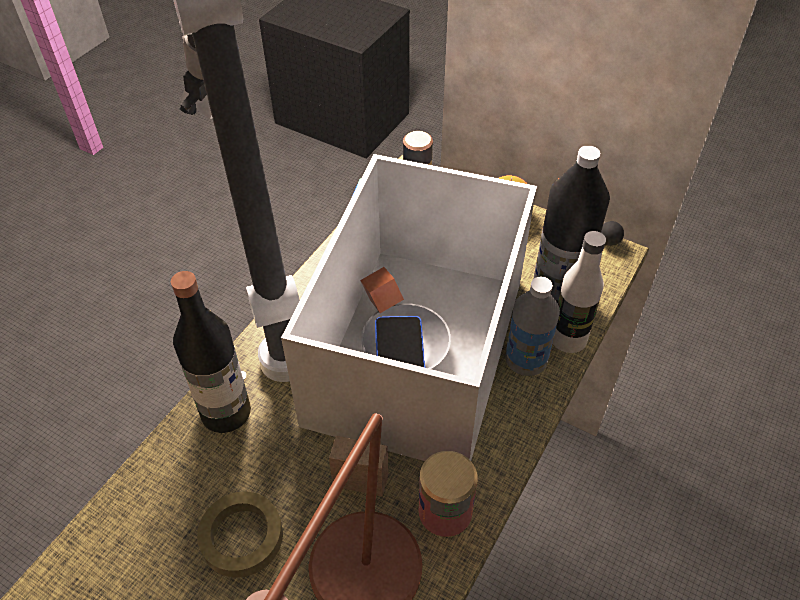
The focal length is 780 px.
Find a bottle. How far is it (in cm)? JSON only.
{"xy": [532, 329], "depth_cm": 114.4}
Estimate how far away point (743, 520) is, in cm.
207.6
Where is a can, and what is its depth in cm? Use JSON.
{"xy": [447, 493], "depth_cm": 98.6}
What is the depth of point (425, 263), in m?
1.38
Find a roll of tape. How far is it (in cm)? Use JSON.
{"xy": [255, 557], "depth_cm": 102.2}
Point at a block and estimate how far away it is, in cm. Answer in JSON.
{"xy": [382, 289], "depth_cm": 124.2}
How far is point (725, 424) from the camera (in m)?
2.26
